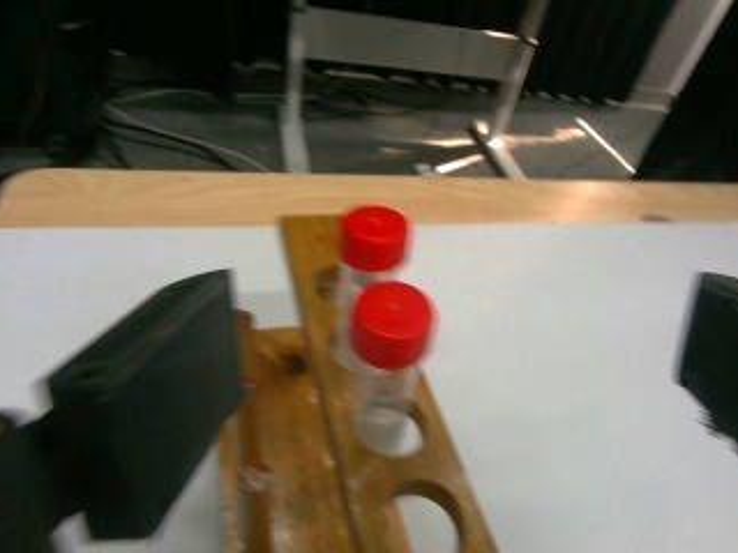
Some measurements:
width (the red cap located at (393, 309)) (mm): 18
depth reading for the red cap located at (393, 309) (mm): 120
